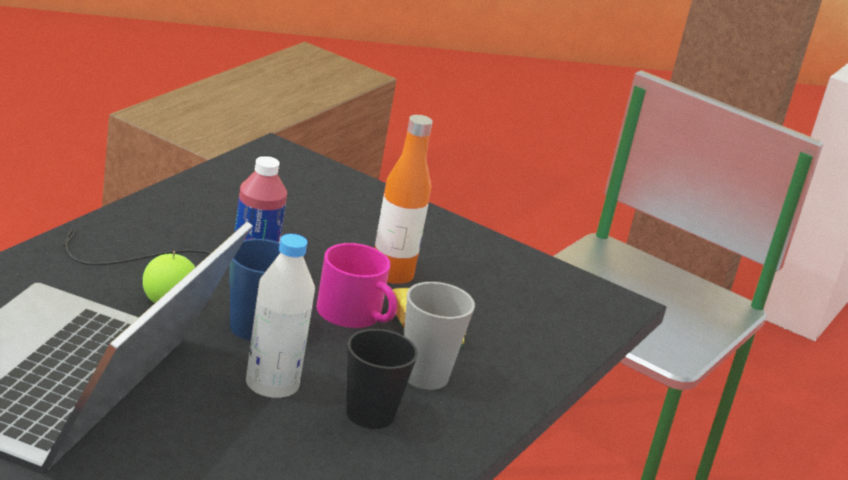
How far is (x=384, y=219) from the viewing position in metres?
1.98

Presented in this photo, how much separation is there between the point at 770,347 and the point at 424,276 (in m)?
2.11

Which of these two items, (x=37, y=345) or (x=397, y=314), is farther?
(x=397, y=314)

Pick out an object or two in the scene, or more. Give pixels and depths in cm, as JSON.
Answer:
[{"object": "laptop", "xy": [70, 349], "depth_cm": 172.2}]

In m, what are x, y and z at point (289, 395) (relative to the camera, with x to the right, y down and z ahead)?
(-0.157, 0.182, 1.739)

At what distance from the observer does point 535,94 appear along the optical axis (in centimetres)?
521.8

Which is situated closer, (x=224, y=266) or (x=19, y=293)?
(x=224, y=266)

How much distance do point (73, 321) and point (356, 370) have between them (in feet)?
1.18

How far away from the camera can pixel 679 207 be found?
316.5 cm

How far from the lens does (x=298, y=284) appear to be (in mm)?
1671

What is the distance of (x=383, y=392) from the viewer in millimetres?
1677

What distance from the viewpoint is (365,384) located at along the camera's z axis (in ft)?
5.49

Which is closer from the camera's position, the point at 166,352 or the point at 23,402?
the point at 23,402

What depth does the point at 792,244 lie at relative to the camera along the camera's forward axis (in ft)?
12.92

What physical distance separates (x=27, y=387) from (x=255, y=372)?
25.6cm

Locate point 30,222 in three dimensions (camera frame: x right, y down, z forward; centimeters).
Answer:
(-101.6, -4.5, 383.6)

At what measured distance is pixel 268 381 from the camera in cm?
172.0

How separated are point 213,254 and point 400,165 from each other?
0.40 meters
